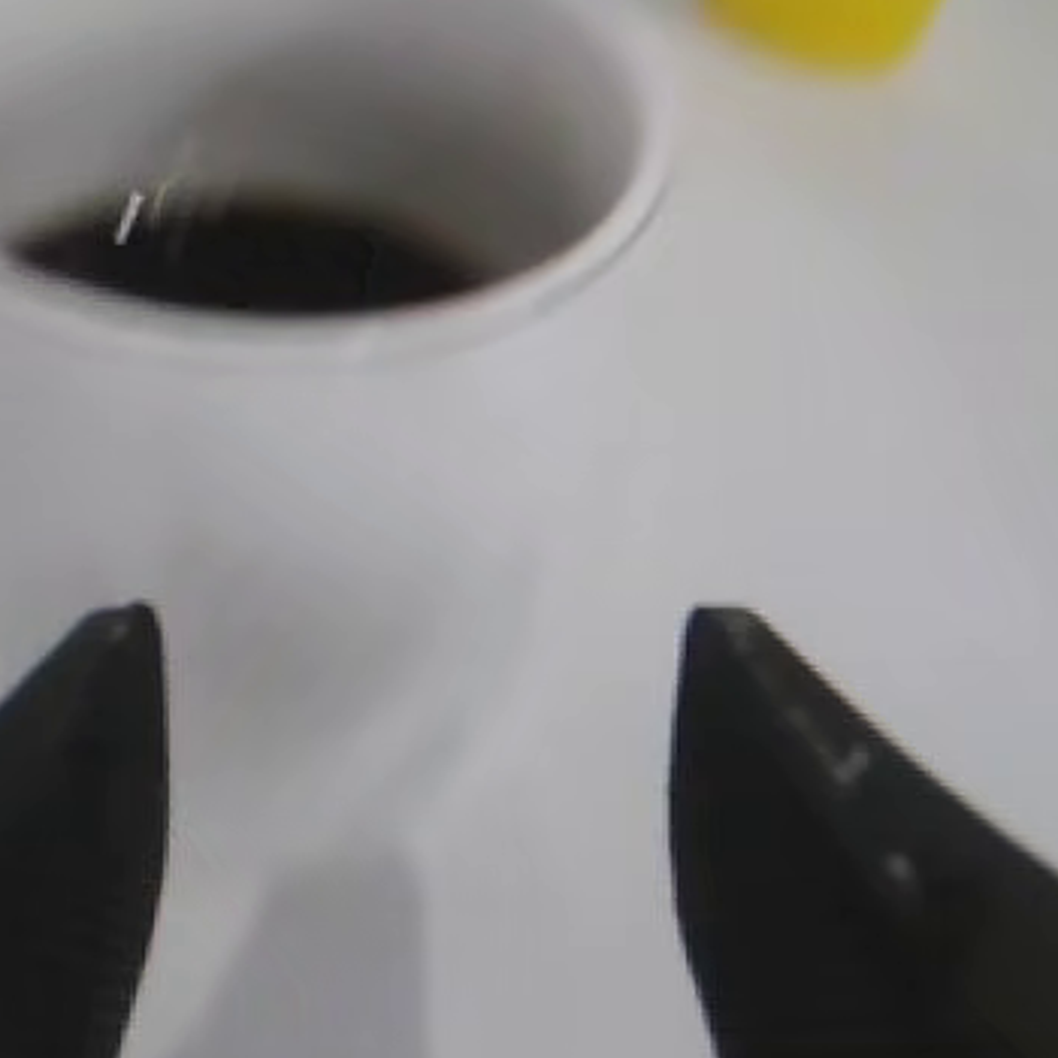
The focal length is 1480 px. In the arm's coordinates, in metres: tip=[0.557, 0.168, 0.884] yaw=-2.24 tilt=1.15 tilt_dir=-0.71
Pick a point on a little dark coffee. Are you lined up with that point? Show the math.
Little dark coffee: at (246, 258)
Where the gripper would land if lowered straight down: (356, 992)
Error right in the image ≈ -0.019 m
Error up in the image ≈ 0.078 m
Image right, in the arm's axes = (cos(yaw), sin(yaw)) = (cos(-2.24), sin(-2.24)) = (-0.620, -0.784)
Image up, in the arm's axes = (-sin(yaw), cos(yaw)) = (0.784, -0.620)
Move = error right × image right + error up × image up = -0.019 × (-0.620, -0.784) + 0.078 × (0.784, -0.620) = (0.073, -0.033) m
Goal = tip + move = (0.557, 0.168) + (0.073, -0.033) = (0.630, 0.135) m
Distance to move = √(0.073² + (-0.033)²) = 0.080 m
Lined up (within 0.02 m)? 0.080 ≥ 0.02, so no
